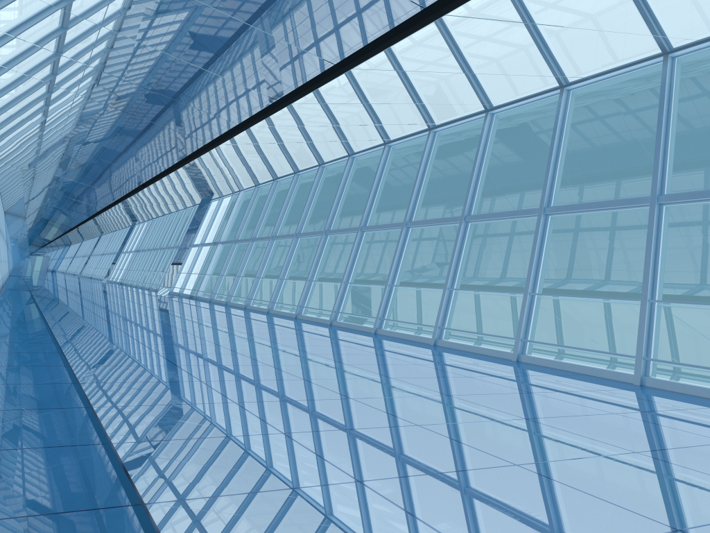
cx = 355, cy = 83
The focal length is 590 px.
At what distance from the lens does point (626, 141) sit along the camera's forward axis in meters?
56.8

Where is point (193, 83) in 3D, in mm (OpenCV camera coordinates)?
(-2598, 4, 9421)

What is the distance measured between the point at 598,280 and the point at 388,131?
152 ft

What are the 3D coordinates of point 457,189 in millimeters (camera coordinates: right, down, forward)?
(8243, 8512, 46998)

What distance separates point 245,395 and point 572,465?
2.55m

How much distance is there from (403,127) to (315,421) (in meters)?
9.26

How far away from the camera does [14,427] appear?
11.1 feet

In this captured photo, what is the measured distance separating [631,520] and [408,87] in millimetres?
6796

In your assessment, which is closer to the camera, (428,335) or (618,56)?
(618,56)

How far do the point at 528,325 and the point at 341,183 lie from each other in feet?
28.4

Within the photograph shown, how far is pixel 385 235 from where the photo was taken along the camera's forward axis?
40243 millimetres

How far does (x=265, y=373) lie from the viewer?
590 centimetres

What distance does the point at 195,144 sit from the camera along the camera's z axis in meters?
12.9

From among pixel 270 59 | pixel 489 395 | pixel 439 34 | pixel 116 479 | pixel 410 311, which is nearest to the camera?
pixel 116 479

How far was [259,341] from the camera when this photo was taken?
887cm

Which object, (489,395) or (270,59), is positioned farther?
(270,59)

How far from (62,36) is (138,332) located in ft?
15.4

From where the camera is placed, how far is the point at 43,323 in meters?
9.60

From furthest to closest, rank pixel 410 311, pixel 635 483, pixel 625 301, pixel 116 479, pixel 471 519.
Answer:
pixel 625 301, pixel 410 311, pixel 635 483, pixel 116 479, pixel 471 519

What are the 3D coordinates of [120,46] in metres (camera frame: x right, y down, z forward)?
(-3.49, -0.54, 8.73)

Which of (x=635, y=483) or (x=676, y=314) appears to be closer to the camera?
(x=635, y=483)

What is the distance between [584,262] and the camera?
169ft

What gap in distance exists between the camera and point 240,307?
18.9 m
